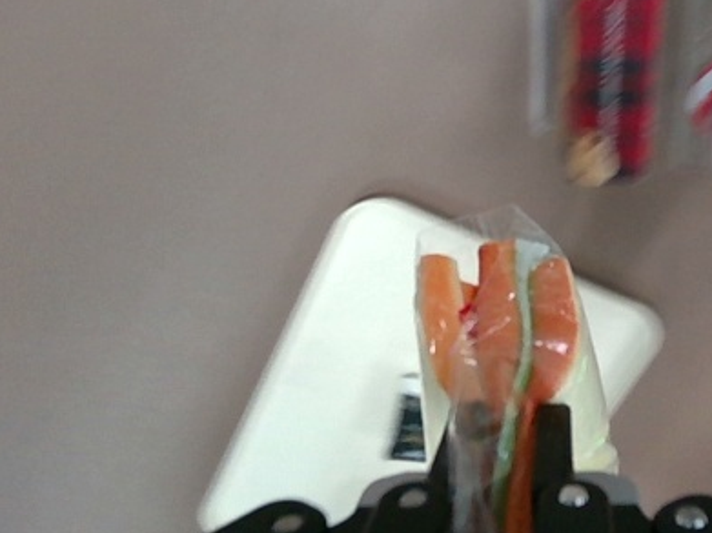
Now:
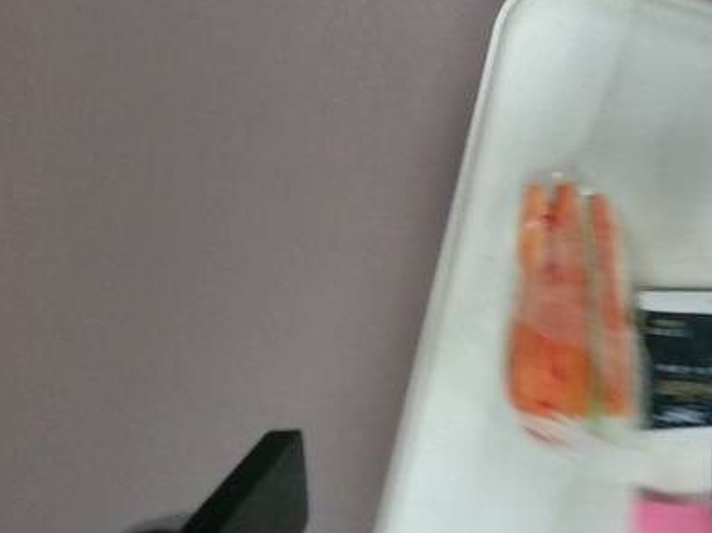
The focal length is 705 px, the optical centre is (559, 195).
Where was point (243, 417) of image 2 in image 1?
[129, 411]
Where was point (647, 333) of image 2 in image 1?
[403, 405]
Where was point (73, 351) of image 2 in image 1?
[13, 354]
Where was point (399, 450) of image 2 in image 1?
[235, 445]
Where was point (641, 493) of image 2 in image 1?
hidden
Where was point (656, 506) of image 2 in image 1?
hidden
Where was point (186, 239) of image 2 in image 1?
[112, 299]
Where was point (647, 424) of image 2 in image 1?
[395, 456]
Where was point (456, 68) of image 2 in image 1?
[310, 233]
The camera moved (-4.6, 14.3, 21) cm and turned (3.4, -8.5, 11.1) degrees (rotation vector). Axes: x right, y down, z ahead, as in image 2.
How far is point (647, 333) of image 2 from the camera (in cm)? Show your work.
Same point in image 1: (403, 405)
Lens distortion: small
Corrected for the turn = (403, 405) rotated by (-3.4, 8.5, -11.1) degrees = (554, 463)
Disparity in y = 463 - 333 = 130 px
Pixels from centre = 463 - 195 = 268 px
Depth = (focal length * move down - pixels from centre * move ahead) / disparity = (705 * 14.3 - 268 * 21) / 130 = (10081.5 - 5628) / 130 = 4453.5 / 130 = 34.3 cm
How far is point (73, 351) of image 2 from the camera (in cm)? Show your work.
Same point in image 1: (13, 354)
Lens distortion: too large to triangulate
Depth by eye ≈ 36.7 cm
